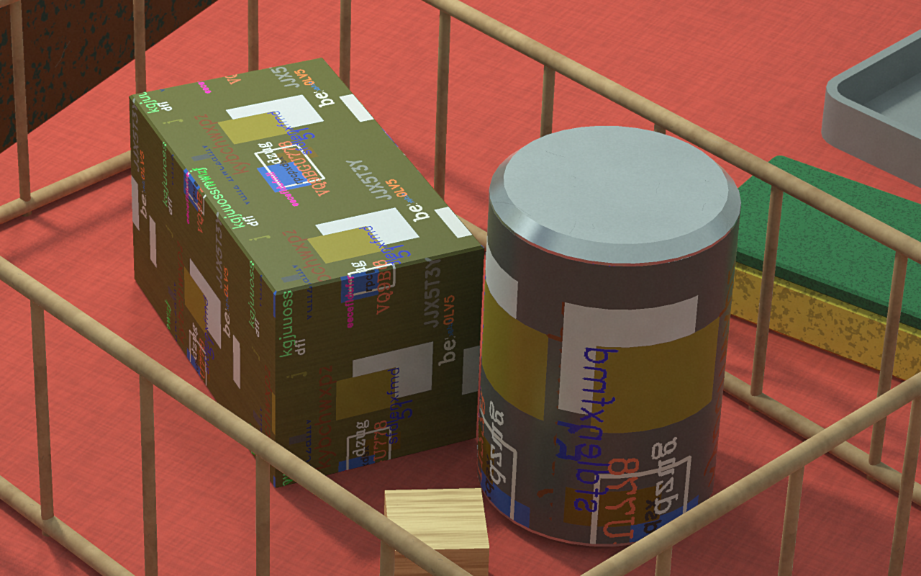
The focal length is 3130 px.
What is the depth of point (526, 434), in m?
0.932
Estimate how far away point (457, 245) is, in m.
0.955
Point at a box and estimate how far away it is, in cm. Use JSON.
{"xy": [306, 266], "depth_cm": 94.2}
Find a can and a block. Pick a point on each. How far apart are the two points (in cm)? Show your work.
Can: pixel (604, 333), depth ~ 90.2 cm
Block: pixel (442, 526), depth ~ 91.1 cm
Offset in the image plane ~ 7.3 cm
Depth offset = 91.1 - 90.2 = 0.9 cm
Straight-line distance = sqrt(offset in the image plane**2 + depth offset**2) = sqrt(7.3**2 + 0.9**2) = 7.4 cm
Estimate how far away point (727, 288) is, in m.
0.919
